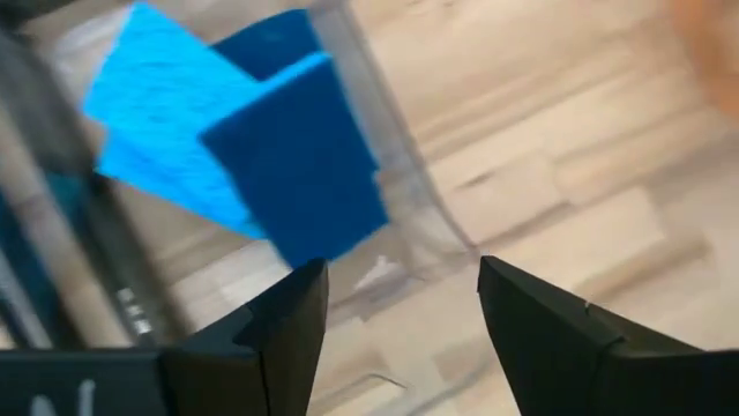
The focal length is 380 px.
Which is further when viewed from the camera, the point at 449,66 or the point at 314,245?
the point at 449,66

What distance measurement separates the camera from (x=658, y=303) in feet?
0.818

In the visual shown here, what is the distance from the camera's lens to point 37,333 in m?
0.206

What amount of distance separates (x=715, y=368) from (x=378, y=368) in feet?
0.709

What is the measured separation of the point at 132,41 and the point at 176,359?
7.72 inches

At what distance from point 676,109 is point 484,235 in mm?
154

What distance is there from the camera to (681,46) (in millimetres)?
245

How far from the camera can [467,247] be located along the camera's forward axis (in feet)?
0.786

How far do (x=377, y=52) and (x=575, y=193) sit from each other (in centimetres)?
15.7

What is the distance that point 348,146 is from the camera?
16.9cm

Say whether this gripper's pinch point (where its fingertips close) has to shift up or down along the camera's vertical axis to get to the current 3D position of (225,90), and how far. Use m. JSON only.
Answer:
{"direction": "up", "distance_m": 0.071}

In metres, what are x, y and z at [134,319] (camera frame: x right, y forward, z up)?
(-0.137, 0.213, -0.062)

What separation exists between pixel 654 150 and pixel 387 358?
223 mm

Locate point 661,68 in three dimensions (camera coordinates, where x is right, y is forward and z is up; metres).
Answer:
(0.191, 0.244, 0.094)

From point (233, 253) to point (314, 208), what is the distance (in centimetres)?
8.3

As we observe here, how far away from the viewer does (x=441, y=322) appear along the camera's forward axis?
24.0 cm

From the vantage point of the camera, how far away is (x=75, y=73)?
0.220 meters

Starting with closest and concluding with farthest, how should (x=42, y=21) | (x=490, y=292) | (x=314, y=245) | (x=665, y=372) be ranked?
(x=665, y=372) → (x=490, y=292) → (x=314, y=245) → (x=42, y=21)

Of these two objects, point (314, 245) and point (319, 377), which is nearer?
point (314, 245)

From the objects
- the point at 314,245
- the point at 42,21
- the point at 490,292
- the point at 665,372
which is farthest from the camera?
the point at 42,21

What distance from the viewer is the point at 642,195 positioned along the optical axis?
24.6 cm

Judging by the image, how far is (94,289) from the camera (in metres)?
0.223

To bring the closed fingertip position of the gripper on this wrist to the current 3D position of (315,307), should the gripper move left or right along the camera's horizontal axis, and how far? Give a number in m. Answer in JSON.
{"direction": "left", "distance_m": 0.024}

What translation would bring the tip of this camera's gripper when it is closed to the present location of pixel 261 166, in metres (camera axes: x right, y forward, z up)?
(-0.057, 0.047, 0.038)

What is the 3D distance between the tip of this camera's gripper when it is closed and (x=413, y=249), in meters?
0.129

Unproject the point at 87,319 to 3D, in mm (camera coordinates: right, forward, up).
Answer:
(-171, 222, -65)

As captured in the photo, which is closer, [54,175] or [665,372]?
[665,372]
